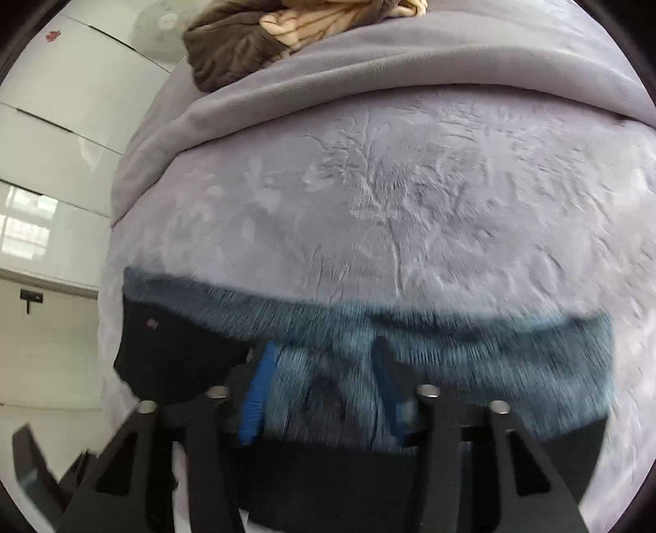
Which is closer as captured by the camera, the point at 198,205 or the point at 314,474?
the point at 314,474

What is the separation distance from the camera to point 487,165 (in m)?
0.118

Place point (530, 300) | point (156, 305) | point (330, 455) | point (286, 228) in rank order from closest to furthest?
point (530, 300), point (330, 455), point (286, 228), point (156, 305)

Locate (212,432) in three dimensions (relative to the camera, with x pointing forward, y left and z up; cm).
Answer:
(6.0, 3.3, -4.6)

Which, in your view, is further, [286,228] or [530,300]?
[286,228]

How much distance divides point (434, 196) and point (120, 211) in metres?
0.519

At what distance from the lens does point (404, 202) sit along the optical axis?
140mm

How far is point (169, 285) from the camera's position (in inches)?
9.07

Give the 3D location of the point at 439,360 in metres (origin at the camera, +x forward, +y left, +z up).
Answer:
(0.123, -0.063, -0.044)

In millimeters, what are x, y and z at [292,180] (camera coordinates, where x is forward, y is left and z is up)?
(188, 25, 79)

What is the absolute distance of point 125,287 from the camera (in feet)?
0.955

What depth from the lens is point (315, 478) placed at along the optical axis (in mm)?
135

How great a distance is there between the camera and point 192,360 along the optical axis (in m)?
0.199

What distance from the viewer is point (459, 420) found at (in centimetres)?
6.2

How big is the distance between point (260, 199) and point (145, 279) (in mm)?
189

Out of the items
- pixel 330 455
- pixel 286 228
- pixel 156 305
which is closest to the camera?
pixel 330 455

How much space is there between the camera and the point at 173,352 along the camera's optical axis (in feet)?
0.688

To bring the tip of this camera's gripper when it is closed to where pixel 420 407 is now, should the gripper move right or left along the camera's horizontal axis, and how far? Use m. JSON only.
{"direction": "right", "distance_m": 0.031}

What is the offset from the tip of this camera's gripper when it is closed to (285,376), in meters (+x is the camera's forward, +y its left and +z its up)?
(0.020, 0.025, -0.024)

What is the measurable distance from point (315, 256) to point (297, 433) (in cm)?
11.8

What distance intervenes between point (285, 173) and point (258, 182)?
0.099 ft

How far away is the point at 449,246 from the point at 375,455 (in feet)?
0.428

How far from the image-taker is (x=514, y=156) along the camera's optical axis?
11.0 cm

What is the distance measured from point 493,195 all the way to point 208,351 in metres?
0.239

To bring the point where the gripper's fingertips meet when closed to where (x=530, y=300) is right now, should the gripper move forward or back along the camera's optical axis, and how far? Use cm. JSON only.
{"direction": "back", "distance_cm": 3.2}

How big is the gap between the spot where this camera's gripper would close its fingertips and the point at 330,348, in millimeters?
21

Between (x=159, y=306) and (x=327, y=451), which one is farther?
(x=159, y=306)
